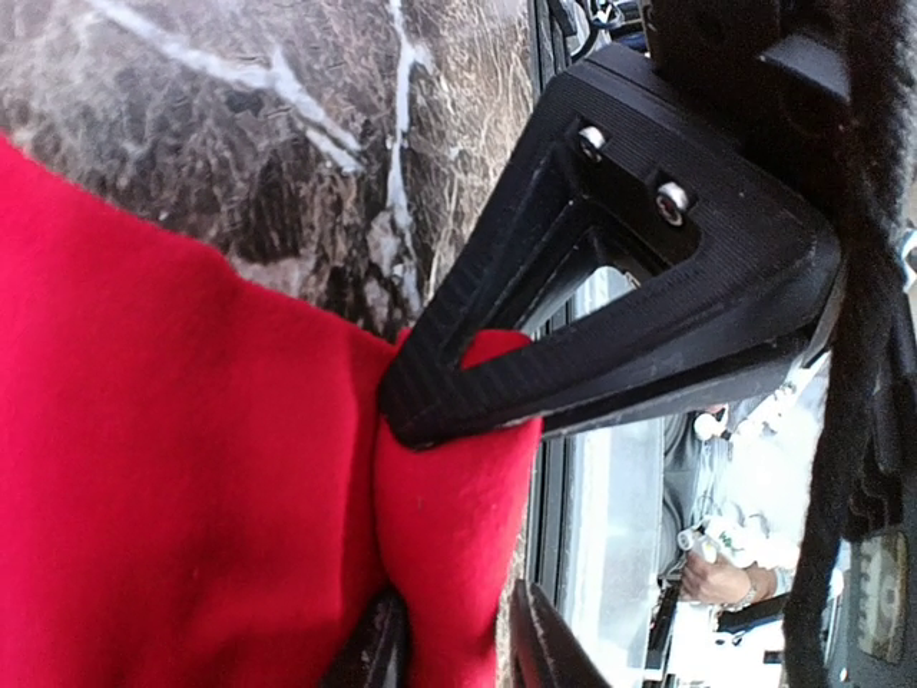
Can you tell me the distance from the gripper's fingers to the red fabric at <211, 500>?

0.056 metres, roughly.

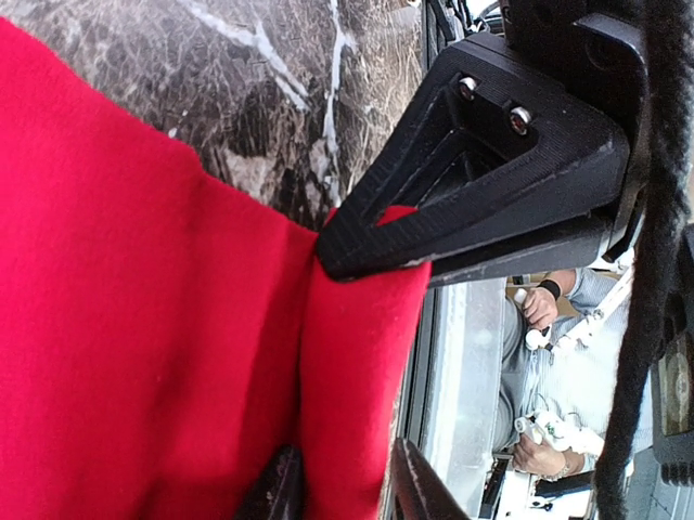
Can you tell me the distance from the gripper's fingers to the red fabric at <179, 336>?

0.057 metres, roughly.

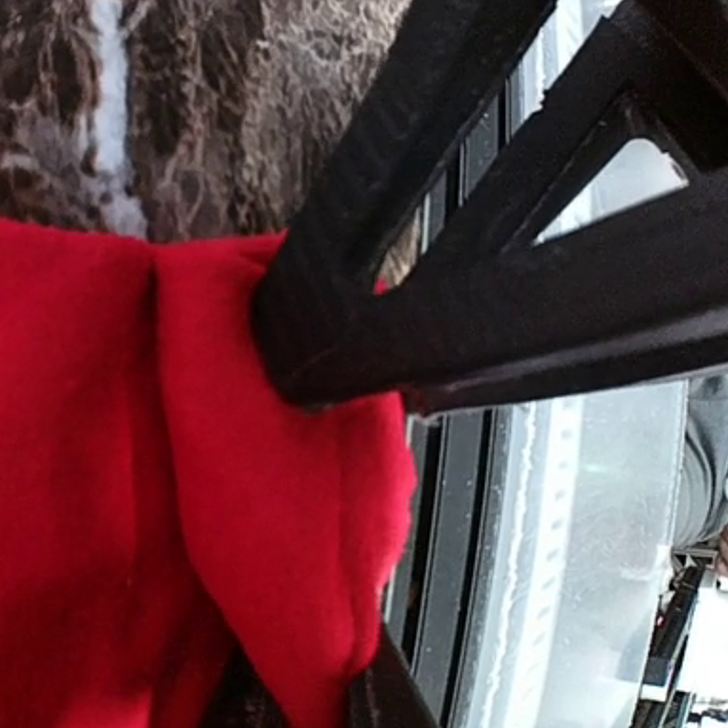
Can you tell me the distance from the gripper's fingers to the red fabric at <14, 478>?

0.053 metres, roughly.

